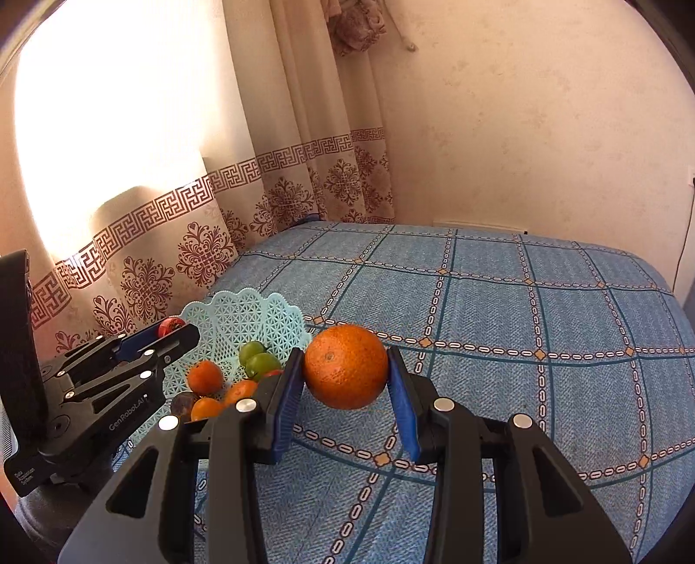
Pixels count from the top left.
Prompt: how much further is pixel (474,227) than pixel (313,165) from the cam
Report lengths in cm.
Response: 33

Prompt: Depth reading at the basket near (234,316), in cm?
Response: 30

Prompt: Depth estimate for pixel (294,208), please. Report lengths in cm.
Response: 64

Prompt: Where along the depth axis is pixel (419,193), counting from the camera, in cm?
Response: 103

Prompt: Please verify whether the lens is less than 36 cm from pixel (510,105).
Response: No

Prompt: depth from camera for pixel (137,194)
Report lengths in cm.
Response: 35

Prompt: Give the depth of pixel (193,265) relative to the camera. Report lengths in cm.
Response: 44

